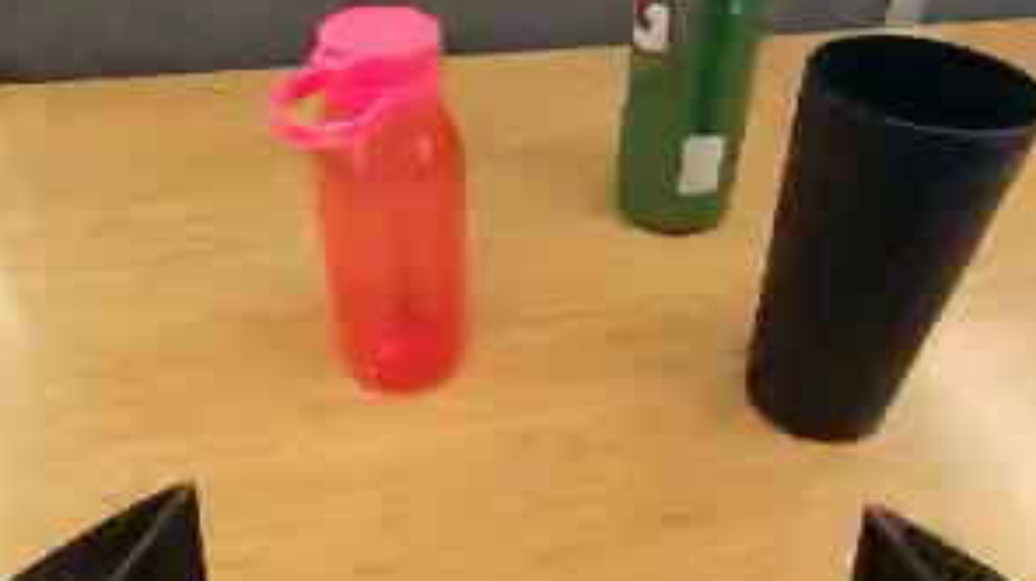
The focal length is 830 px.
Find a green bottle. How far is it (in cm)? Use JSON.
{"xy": [705, 47], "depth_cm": 44.7}
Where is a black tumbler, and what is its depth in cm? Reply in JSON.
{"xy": [876, 243], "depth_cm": 32.0}
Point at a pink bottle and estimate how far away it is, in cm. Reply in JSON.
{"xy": [386, 236], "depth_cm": 36.4}
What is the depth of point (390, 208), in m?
0.355
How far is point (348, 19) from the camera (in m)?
0.334
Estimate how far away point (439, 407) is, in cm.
40.9
